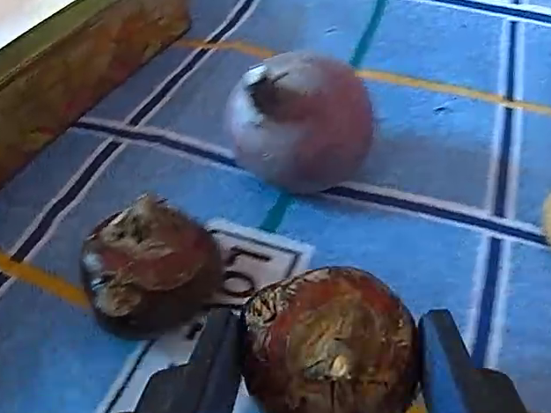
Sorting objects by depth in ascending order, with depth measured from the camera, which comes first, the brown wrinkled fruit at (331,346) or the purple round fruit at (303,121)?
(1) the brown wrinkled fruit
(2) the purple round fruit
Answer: (1) the brown wrinkled fruit
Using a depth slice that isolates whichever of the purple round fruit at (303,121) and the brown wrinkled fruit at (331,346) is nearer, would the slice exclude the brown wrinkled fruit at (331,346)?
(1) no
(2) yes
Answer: (1) no
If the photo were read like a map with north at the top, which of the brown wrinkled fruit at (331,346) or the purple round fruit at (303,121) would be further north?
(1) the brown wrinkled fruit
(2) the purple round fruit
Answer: (2) the purple round fruit
